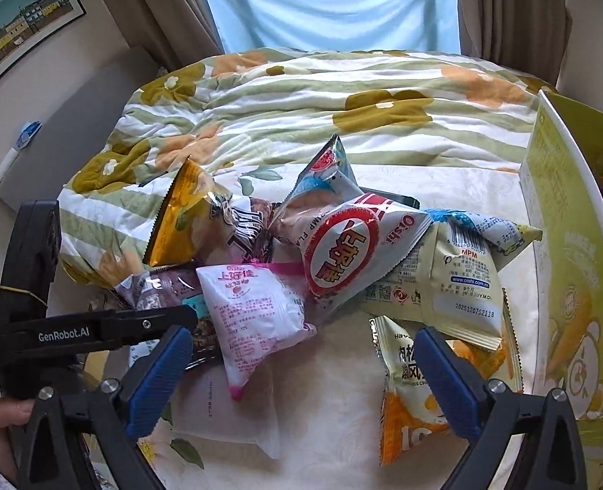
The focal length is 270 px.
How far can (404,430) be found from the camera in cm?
12.2

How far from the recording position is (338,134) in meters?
0.60

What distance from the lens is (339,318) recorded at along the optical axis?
210 millimetres

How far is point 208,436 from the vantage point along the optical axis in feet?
0.52

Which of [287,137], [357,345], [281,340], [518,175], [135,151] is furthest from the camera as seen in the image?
[135,151]

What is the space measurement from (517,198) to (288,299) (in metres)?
0.27

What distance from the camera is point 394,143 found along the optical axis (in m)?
0.52

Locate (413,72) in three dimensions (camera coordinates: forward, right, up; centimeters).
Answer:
(65.0, 35.4, 54.8)

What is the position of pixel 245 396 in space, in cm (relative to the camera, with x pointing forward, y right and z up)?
(16.5, -4.0, -10.9)

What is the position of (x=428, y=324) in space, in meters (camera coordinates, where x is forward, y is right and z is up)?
(0.151, 0.082, -0.051)

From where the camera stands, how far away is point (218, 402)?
0.549 feet

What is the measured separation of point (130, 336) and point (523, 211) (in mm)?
358

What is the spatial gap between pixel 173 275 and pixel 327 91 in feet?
2.37

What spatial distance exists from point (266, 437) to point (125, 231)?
699 millimetres

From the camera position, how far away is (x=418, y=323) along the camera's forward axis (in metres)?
0.16

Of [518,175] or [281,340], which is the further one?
[518,175]

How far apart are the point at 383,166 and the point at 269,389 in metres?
0.27

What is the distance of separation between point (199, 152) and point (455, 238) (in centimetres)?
77.2

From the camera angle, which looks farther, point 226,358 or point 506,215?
point 506,215

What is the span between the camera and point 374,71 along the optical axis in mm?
703

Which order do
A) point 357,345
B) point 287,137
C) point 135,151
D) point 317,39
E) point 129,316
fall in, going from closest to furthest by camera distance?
1. point 129,316
2. point 357,345
3. point 287,137
4. point 135,151
5. point 317,39

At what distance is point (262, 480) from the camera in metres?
0.15

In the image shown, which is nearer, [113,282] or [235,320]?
[235,320]
